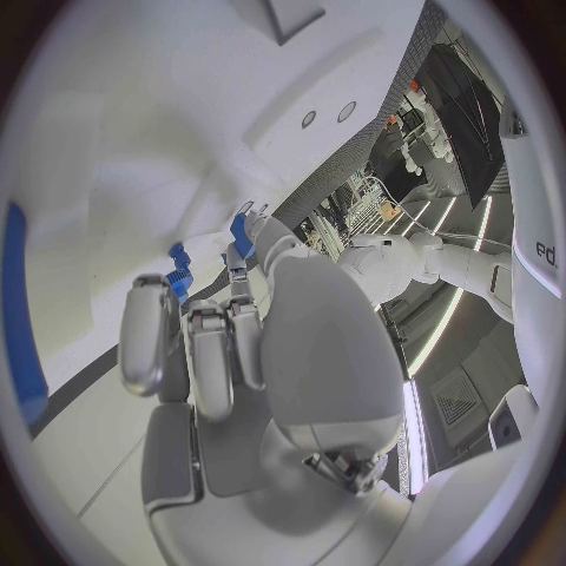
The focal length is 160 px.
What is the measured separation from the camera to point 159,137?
4.4 cm

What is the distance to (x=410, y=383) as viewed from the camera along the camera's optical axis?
0.460 m

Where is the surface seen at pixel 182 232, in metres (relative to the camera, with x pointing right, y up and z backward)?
(-0.077, 0.032, -0.112)

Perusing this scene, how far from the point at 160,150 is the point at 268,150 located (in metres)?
0.070

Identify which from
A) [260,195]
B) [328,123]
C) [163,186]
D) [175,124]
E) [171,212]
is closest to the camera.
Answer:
[175,124]

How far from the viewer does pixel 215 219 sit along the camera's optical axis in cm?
13.8

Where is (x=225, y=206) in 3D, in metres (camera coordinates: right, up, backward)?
(-0.047, 0.055, -0.133)

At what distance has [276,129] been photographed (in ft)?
0.267

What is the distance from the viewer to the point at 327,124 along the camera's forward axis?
0.356 ft

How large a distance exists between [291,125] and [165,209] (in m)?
0.092

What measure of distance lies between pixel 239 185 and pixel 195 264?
0.107 metres

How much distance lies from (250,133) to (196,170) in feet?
0.122

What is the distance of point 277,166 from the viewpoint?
12.6 centimetres

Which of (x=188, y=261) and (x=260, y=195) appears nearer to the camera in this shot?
(x=188, y=261)

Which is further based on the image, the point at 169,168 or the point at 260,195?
the point at 260,195

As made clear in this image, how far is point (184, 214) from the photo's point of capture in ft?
0.319

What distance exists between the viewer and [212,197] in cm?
10.8

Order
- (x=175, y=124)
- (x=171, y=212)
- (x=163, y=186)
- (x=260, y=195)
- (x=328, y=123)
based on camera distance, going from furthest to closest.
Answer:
1. (x=260, y=195)
2. (x=328, y=123)
3. (x=171, y=212)
4. (x=163, y=186)
5. (x=175, y=124)

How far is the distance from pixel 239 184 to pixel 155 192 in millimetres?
71

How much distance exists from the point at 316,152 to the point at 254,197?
0.083 meters

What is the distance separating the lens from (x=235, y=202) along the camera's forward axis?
0.456 feet

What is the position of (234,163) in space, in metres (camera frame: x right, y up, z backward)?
(-0.030, 0.065, -0.094)

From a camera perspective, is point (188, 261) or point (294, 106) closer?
point (294, 106)
